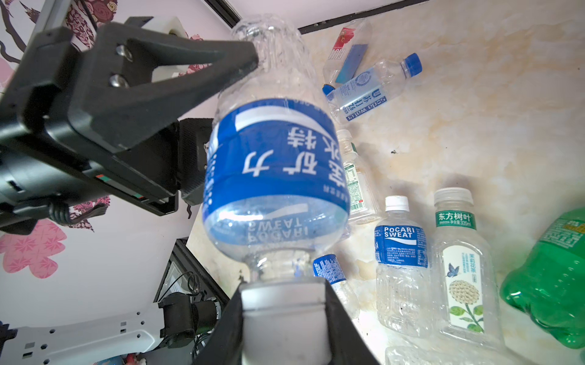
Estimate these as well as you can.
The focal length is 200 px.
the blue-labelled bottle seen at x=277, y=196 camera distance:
6.7 cm
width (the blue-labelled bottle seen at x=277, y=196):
5.6 cm
